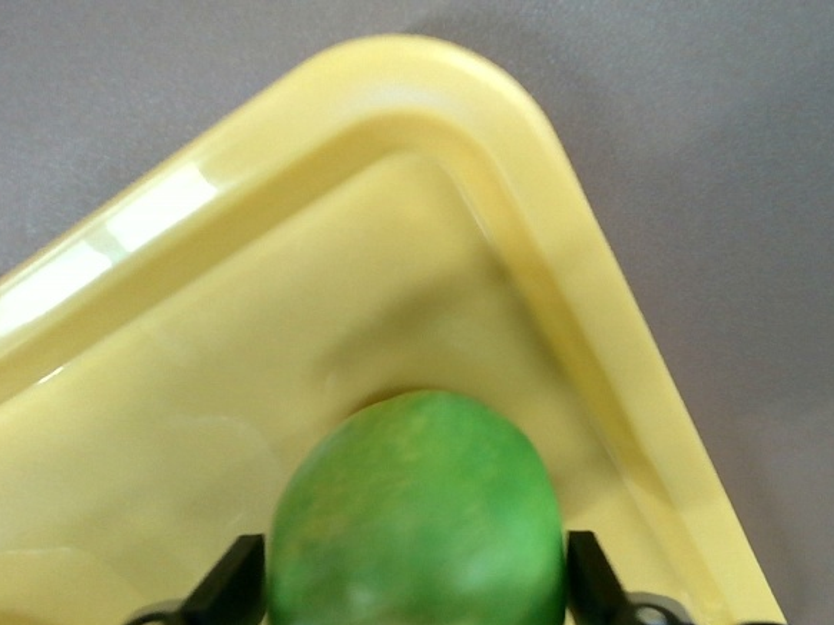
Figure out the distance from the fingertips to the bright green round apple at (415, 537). 47 mm
